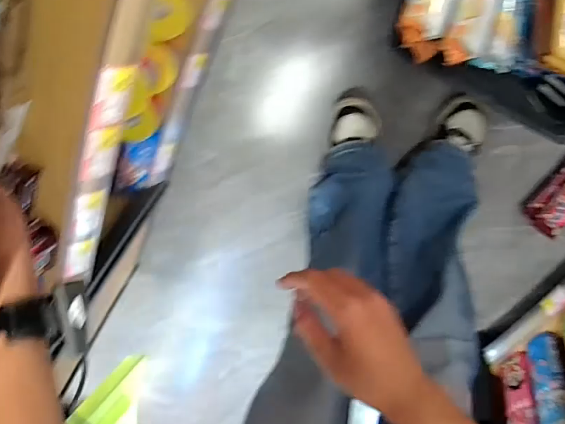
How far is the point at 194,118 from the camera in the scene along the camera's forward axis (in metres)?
0.875

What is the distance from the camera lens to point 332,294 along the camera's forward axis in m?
0.330

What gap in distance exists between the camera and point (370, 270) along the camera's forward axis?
68.9cm

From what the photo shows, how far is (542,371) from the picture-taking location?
0.841 meters

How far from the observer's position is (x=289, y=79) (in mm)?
829

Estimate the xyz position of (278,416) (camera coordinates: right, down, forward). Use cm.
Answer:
(0.2, 24.0, 47.5)

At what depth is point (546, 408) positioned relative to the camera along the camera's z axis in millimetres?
770

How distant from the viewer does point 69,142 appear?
414mm

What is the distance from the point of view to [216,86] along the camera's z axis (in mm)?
828

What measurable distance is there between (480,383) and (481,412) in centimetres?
7.8

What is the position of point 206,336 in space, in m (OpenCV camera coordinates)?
(-0.243, 0.404, 1.356)

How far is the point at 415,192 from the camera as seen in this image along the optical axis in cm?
76.9

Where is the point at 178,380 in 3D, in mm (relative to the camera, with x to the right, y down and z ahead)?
(-388, 643, 1537)
